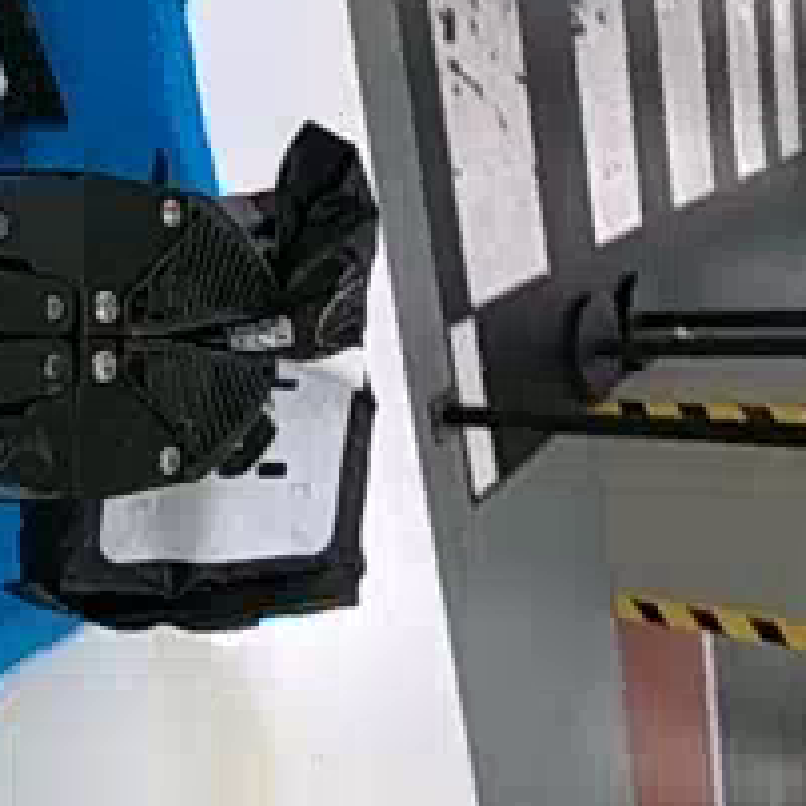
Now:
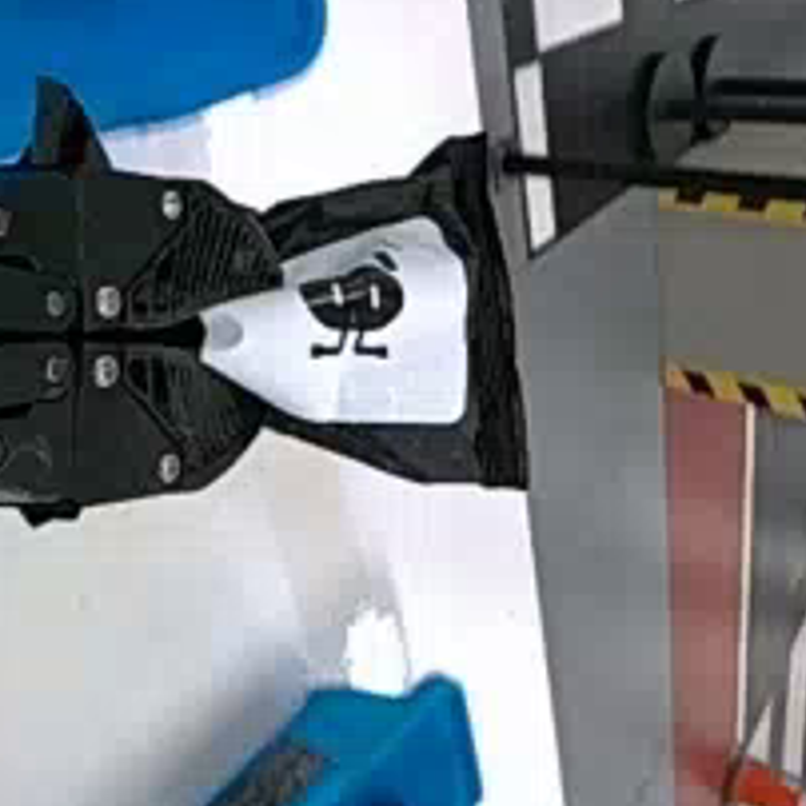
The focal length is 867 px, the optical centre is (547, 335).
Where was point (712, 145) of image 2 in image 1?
[640, 374]
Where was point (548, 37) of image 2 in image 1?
[481, 294]
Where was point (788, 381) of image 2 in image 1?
[738, 605]
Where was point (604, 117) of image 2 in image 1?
[538, 359]
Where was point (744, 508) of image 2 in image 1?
[710, 738]
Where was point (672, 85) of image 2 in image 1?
[598, 324]
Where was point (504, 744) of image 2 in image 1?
out of view
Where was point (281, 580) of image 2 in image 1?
out of view
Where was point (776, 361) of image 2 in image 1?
[725, 585]
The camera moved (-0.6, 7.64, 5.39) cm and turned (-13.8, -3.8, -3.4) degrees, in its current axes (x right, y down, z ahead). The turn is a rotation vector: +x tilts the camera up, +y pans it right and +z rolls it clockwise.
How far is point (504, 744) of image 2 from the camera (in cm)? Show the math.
Match in image 1: out of view, so can't triangulate
Depth by eye ≈ 67.5 cm
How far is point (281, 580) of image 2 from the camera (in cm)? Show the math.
Match in image 1: out of view, so can't triangulate
Depth by eye ≈ 43.9 cm
